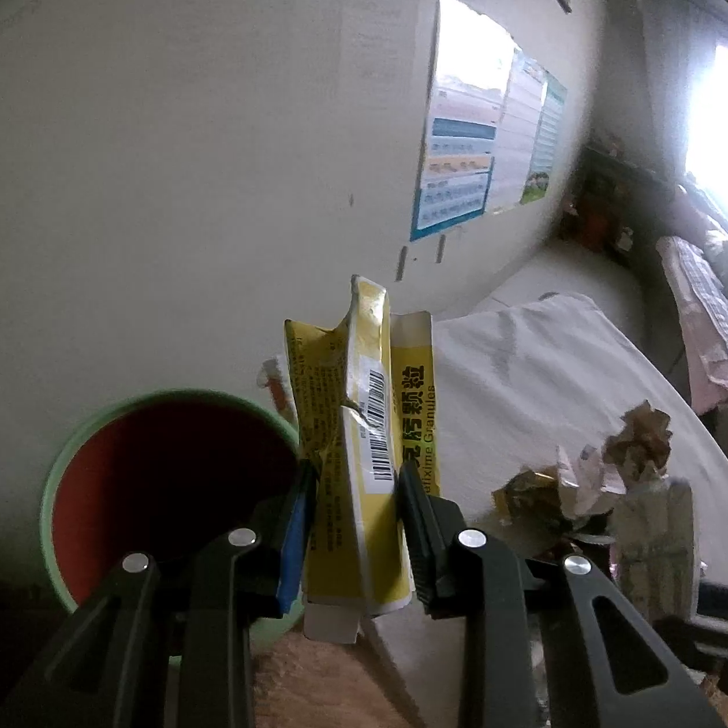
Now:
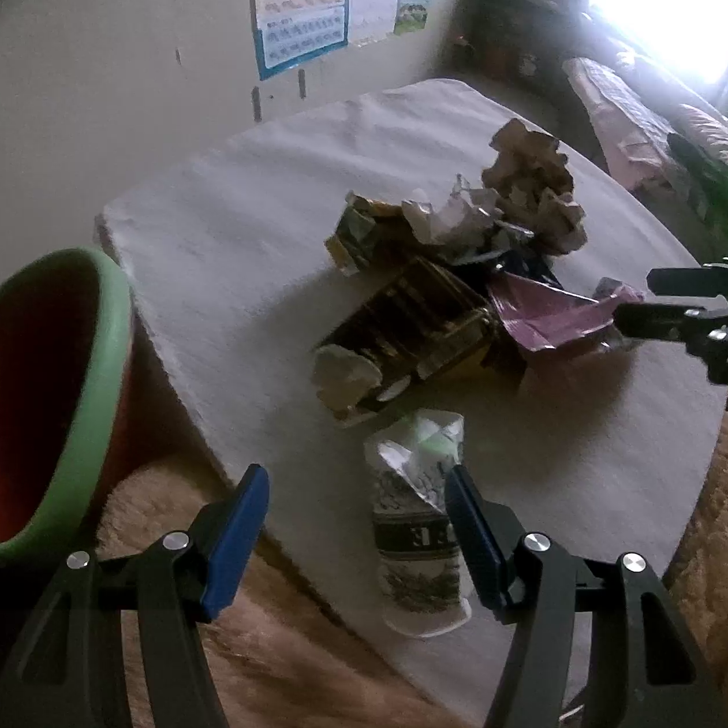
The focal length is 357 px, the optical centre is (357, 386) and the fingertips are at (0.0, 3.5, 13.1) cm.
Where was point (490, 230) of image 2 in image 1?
[610, 508]
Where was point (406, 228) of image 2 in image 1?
[554, 500]
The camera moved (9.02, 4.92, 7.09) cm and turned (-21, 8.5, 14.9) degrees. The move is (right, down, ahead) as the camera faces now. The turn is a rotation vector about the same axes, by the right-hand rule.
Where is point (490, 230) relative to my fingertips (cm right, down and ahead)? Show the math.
Match in image 1: (610, 508)
Lens distortion: too large to triangulate
Estimated depth: about 17.1 cm
Right of the camera: about 7.2 cm
Down from the camera: about -8.5 cm
From the fingertips = (right, down, depth) - fingertips = (7.2, -8.5, 17.1) - (0.0, 3.5, 13.1) = (7.2, -12.0, 4.0) cm
Is that point where the fingertips would close? no
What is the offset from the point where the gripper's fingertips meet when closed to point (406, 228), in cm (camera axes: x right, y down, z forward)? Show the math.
Match in image 1: (554, 500)
Lens distortion: too large to triangulate
Estimated depth: about 18.8 cm
Right of the camera: about 2.8 cm
Down from the camera: about -9.0 cm
From the fingertips = (right, down, depth) - fingertips = (2.8, -9.0, 18.8) - (0.0, 3.5, 13.1) = (2.8, -12.5, 5.7) cm
Is that point where the fingertips would close? no
